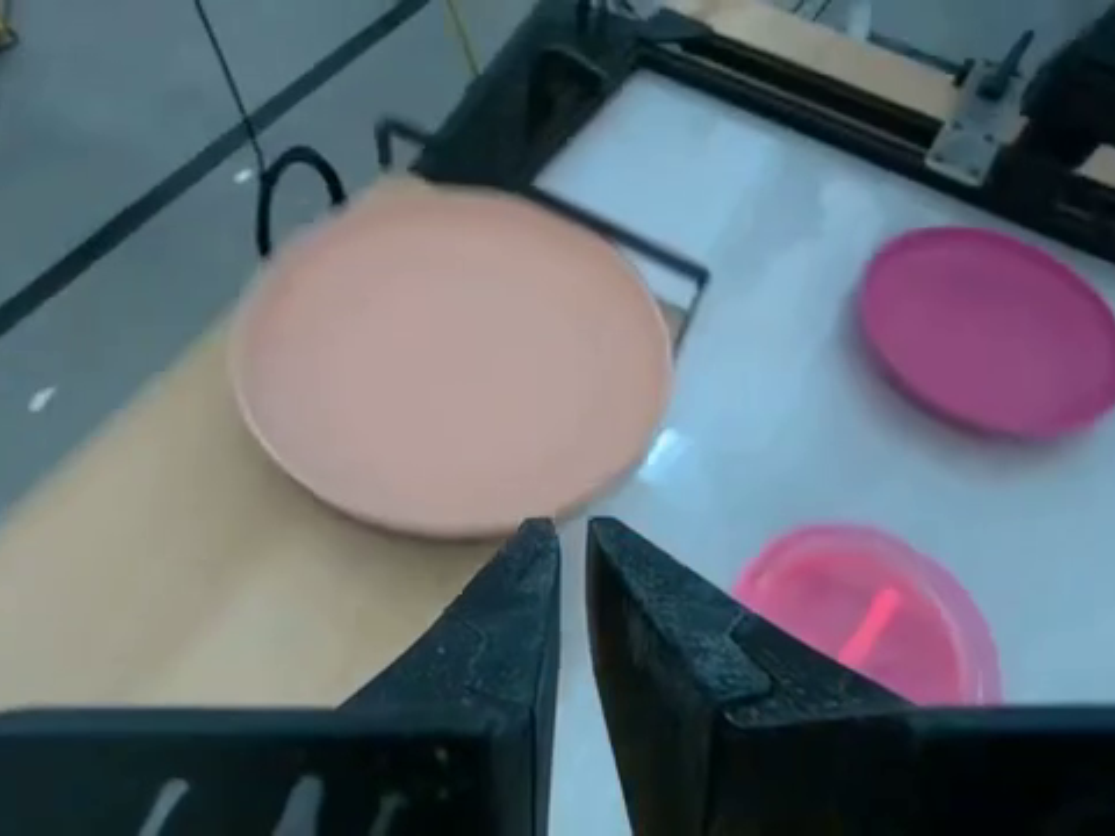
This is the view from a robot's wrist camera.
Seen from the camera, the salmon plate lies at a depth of 14.9in.
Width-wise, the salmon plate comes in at 8.7in.
